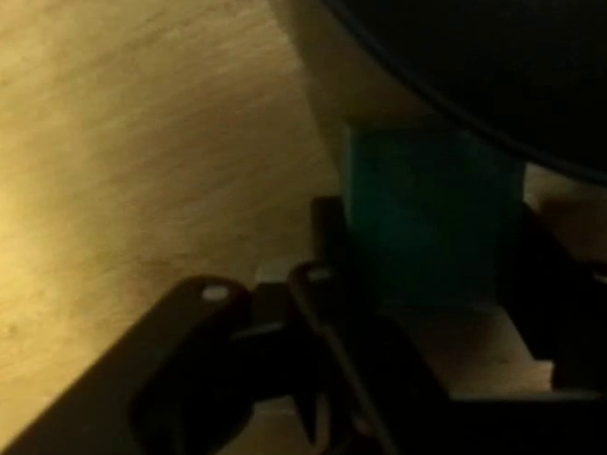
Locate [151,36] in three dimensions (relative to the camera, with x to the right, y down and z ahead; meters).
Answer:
(-0.038, -0.047, 0.166)

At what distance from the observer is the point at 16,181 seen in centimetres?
17.4

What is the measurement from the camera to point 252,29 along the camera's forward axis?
0.165 m

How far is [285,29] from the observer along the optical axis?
6.49 inches

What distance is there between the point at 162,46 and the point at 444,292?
91 millimetres

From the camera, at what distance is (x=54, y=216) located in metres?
0.175

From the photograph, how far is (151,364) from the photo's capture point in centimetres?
9.8

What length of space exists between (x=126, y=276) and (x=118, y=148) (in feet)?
0.110

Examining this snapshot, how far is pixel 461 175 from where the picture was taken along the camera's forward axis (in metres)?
0.143

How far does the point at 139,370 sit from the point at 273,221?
0.081 m

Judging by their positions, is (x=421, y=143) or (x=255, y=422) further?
(x=255, y=422)

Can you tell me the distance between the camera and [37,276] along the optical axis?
178mm

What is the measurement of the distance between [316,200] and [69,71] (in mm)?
70

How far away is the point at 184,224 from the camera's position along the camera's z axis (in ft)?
0.572

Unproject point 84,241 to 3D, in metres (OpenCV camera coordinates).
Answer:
(-0.057, 0.004, 0.176)

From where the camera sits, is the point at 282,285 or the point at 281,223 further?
the point at 281,223

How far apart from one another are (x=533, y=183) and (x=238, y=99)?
7.7 centimetres

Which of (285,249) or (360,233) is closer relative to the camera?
(360,233)

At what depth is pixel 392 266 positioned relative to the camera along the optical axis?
147 mm

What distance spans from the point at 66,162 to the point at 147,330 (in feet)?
0.268

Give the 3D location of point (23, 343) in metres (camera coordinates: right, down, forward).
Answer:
(-0.075, 0.031, 0.182)
